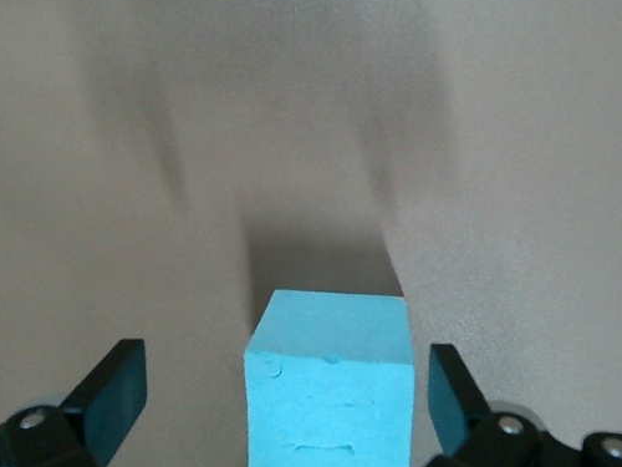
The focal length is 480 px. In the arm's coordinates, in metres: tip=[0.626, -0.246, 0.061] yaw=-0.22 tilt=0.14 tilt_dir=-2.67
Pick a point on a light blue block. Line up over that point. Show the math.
Light blue block: pixel (330, 358)
Spot straight below the gripper: (294, 348)
Offset right in the image ~ 0.014 m
Offset up in the image ~ -0.001 m
Image right, in the arm's axes = (cos(yaw), sin(yaw)) = (cos(-0.22), sin(-0.22)) = (0.976, -0.218)
Image up, in the arm's axes = (-sin(yaw), cos(yaw)) = (0.218, 0.976)
Move = offset right * image right + offset up * image up = 0.014 * (0.976, -0.218) + (-0.001) * (0.218, 0.976) = (0.013, -0.004) m
Target = tip + move = (0.626, -0.246) + (0.013, -0.004) = (0.639, -0.250) m
Distance to move = sqrt(0.013**2 + (-0.004)**2) = 0.014 m
Lined up before moving (within 0.02 m)? 0.014 < 0.02, so yes
